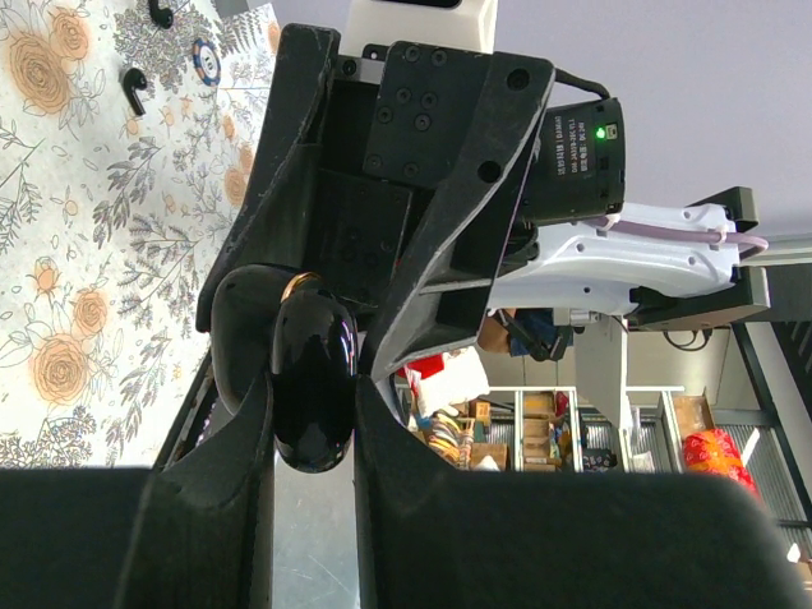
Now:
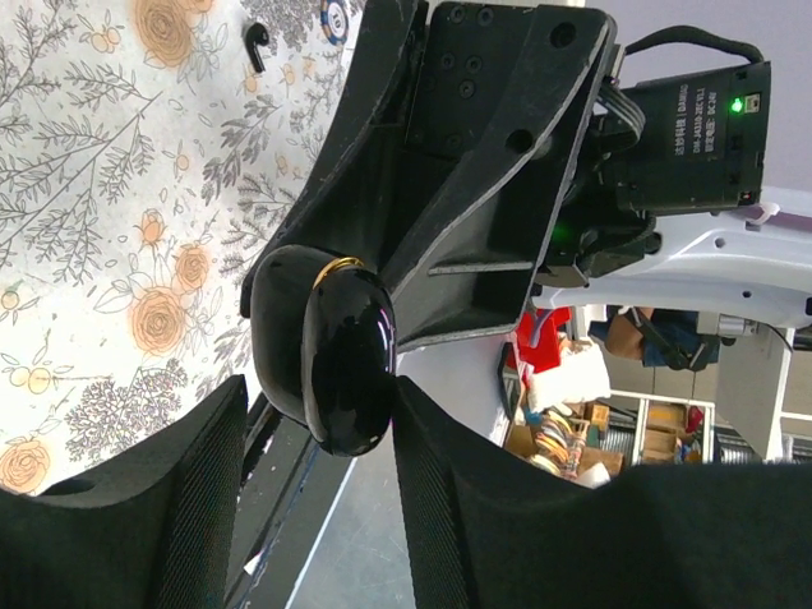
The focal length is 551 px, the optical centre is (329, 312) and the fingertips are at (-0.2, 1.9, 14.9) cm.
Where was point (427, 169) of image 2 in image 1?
[339, 185]
